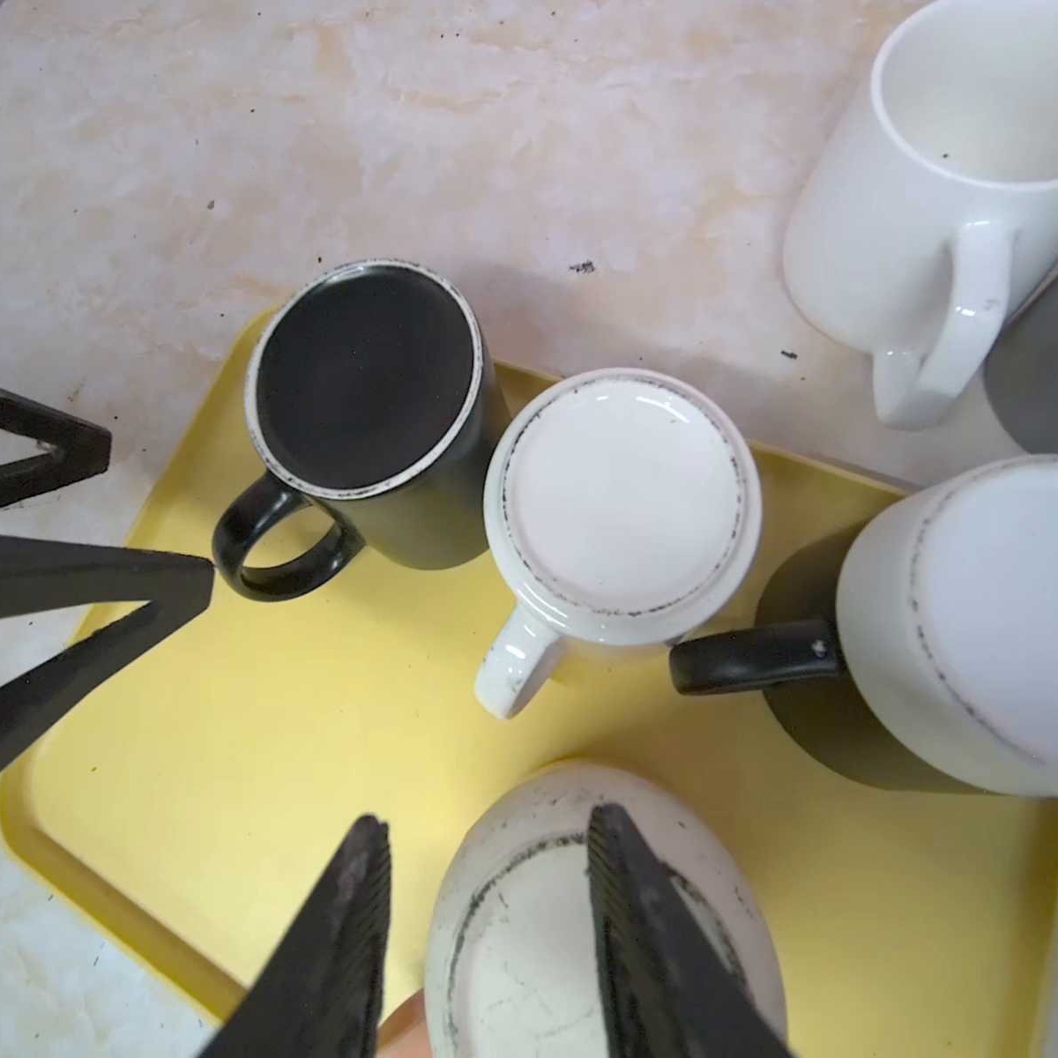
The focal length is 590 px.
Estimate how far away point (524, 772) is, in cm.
23.3
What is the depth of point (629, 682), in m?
0.235
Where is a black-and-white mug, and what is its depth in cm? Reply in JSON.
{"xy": [1055, 631], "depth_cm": 12.6}
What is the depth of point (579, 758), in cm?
23.0
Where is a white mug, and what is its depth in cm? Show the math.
Position in the image: (622, 486)
Endpoints: (489, 540), (755, 552)
Size in pixels = sqrt((755 - 489)**2 + (552 - 540)**2) = 266 px
Actual size ~ 7.6 cm
Distance = focal length * actual size / size in pixels = 590 * 7.6 / 266 = 16.9 cm
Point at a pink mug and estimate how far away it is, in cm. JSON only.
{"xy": [525, 924], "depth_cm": 13.7}
